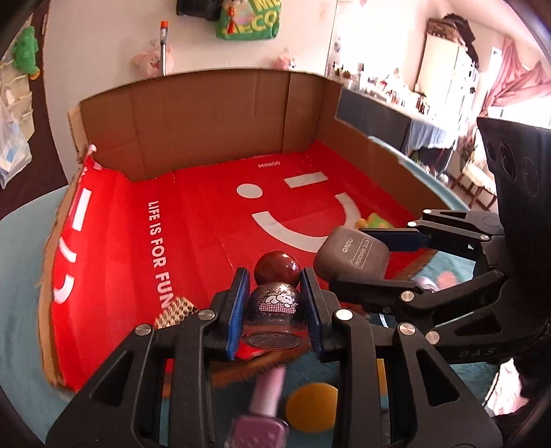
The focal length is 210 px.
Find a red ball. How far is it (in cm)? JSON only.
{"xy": [276, 265], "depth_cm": 11.0}
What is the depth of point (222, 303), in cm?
8.7
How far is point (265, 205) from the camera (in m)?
0.241
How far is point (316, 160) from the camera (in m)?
0.329
